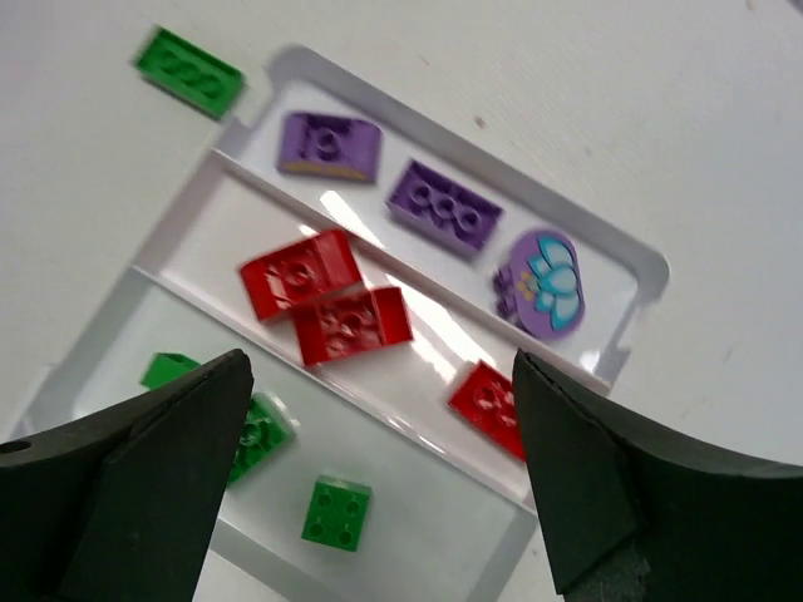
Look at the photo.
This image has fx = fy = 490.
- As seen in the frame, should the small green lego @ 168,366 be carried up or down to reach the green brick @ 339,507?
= down
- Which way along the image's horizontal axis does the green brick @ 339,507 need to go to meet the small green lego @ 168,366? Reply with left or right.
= left
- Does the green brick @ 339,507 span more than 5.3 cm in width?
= No.
